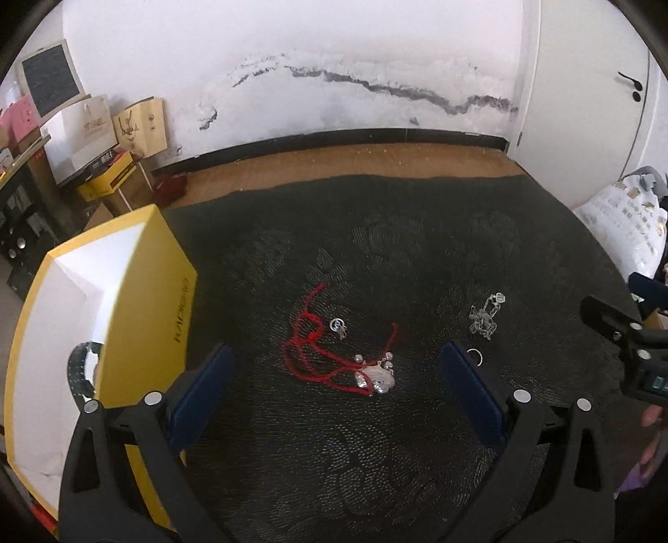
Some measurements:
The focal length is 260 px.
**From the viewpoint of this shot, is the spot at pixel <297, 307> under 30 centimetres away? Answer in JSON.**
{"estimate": true}

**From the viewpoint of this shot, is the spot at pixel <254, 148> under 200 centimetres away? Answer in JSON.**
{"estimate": true}

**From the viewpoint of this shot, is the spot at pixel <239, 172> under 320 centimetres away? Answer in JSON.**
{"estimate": true}

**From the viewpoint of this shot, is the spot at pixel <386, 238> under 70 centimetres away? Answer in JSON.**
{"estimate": true}

